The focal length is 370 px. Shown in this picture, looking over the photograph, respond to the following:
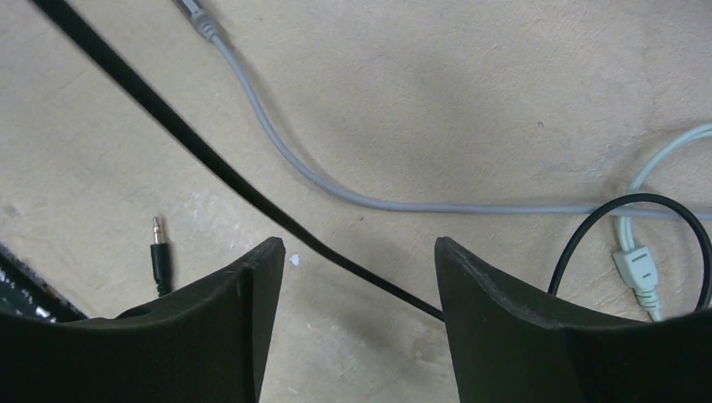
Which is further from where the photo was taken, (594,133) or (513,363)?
(594,133)

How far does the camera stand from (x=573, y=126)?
17.7 cm

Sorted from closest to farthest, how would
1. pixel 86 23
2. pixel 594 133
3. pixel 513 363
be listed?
1. pixel 513 363
2. pixel 594 133
3. pixel 86 23

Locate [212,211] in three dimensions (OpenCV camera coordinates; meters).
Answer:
(-0.079, 0.002, 0.192)

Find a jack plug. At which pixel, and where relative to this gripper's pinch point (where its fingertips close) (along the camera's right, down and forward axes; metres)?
[158, 253], offset (-0.106, 0.009, 0.041)

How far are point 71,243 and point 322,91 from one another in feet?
0.529

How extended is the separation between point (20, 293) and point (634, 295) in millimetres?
320

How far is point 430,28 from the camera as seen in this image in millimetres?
183

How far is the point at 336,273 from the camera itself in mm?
186

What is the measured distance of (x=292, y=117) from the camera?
0.619 feet

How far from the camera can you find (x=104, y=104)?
7.78 inches

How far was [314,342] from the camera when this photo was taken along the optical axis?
7.35 inches

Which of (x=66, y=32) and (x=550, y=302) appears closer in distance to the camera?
(x=550, y=302)

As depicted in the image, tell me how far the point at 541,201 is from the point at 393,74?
0.319 ft

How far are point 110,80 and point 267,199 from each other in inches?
4.36

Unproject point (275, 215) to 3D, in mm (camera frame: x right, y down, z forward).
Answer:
(-45, 4, 189)

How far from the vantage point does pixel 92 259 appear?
19.7 centimetres

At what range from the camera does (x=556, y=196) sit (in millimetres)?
177
